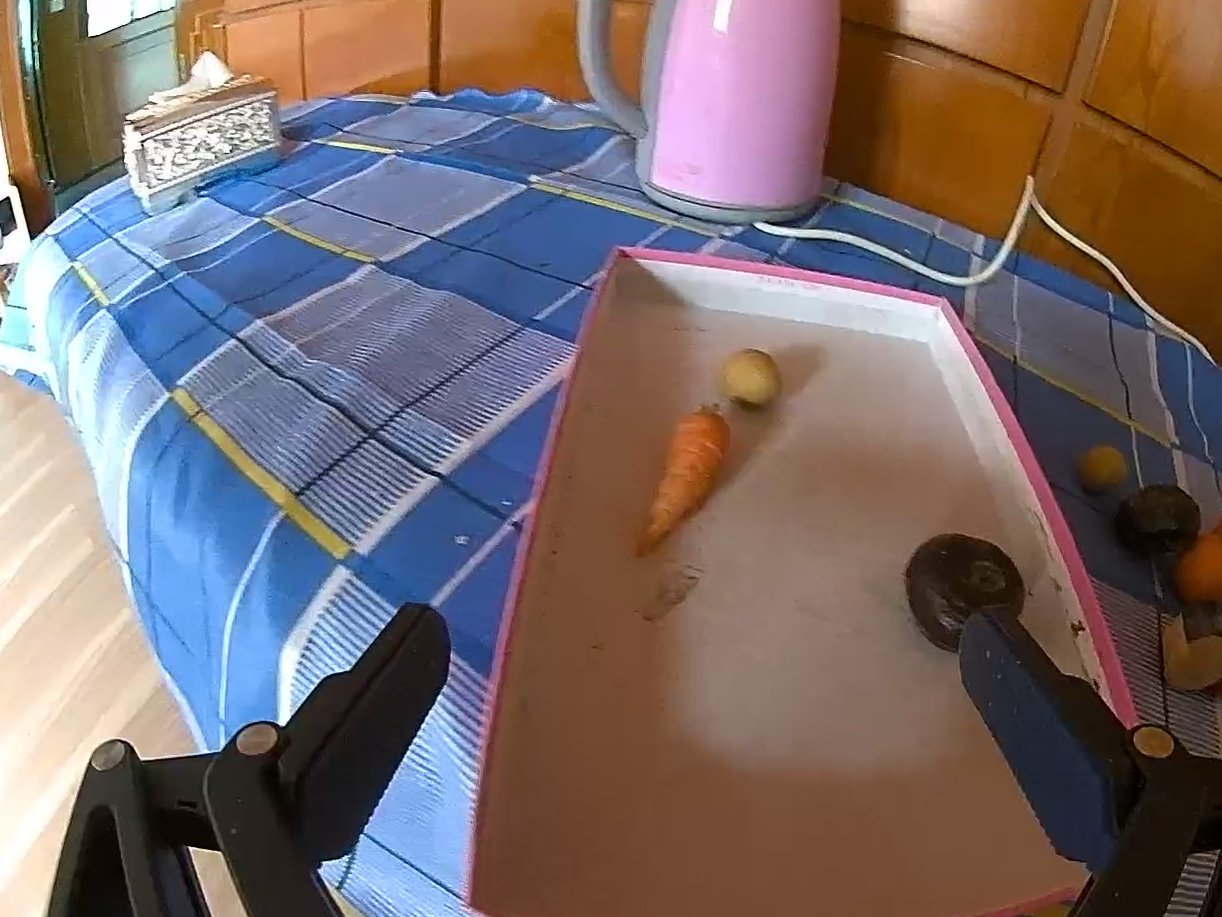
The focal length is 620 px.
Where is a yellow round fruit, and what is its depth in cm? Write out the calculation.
Position in the image: (749, 377)
Endpoints: (720, 378), (781, 378)
Size in the image = 781 - 720 = 61 px
Physical size ≈ 2.6 cm
Depth = focal length * physical size / size in the image = 620 * 2.6 / 61 = 26.4 cm
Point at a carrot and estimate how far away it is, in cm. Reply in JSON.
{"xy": [699, 440], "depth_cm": 22.4}
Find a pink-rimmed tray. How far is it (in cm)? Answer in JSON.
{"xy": [733, 751], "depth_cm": 15.7}
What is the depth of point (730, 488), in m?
0.234
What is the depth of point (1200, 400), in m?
0.372
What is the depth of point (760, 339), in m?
0.314
